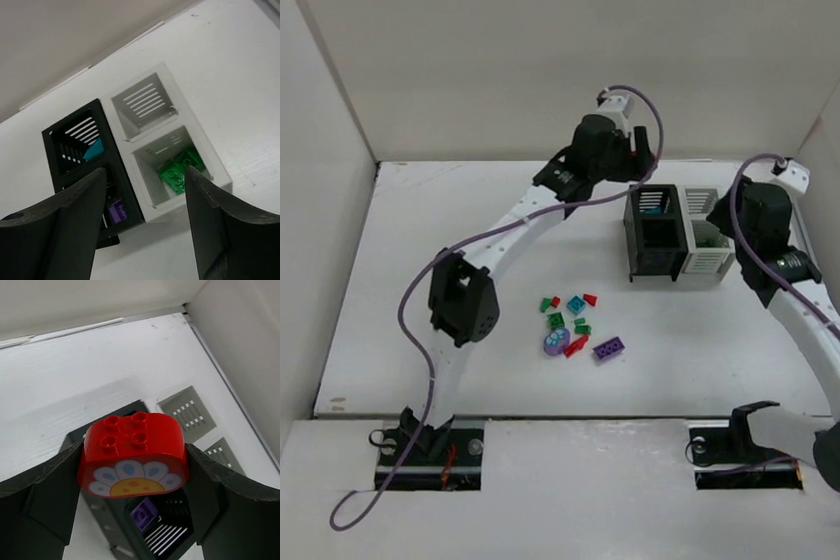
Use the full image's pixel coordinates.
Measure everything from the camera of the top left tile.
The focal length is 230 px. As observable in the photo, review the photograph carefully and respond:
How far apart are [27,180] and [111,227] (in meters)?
0.327

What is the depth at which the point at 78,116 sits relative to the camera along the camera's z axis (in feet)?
1.149

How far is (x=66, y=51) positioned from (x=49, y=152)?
0.950 feet

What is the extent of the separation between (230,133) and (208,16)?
0.265 metres

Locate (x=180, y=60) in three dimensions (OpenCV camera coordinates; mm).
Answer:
(83, -163, 467)

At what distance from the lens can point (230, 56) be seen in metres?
0.428

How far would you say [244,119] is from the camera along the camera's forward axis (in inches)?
15.02

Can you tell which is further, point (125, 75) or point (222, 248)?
point (125, 75)

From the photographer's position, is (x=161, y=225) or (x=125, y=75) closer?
(x=161, y=225)

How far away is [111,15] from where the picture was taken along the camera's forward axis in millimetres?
492

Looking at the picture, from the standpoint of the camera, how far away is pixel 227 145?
0.380 m

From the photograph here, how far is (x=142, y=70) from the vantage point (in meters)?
0.496

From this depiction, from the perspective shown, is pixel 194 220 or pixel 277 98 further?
pixel 277 98

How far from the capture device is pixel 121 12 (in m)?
0.492

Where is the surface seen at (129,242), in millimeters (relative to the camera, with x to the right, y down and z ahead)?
(-18, 176, 393)

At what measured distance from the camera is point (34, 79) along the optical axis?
1.868 ft

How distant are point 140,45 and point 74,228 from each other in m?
0.496
